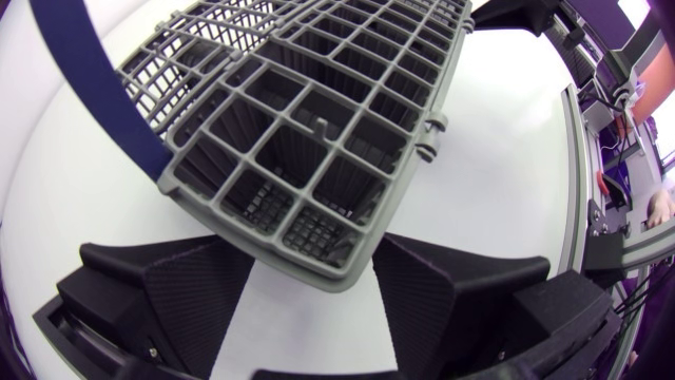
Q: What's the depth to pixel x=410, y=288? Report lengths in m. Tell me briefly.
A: Along the camera's viewing axis, pixel x=410, y=288 is 0.061 metres out.
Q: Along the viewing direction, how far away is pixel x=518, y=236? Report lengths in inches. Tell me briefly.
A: The distance between the lens and pixel x=518, y=236 is 7.2 inches.
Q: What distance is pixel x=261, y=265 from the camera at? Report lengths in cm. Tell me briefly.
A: The distance from the camera to pixel x=261, y=265 is 16.5 centimetres.
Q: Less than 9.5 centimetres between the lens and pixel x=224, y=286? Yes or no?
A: Yes
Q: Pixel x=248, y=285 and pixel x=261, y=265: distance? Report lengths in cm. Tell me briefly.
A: Going straight from pixel x=248, y=285 to pixel x=261, y=265 covers 1.9 centimetres.
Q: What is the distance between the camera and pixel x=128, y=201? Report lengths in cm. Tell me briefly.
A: The range from the camera to pixel x=128, y=201 is 17.2 centimetres.
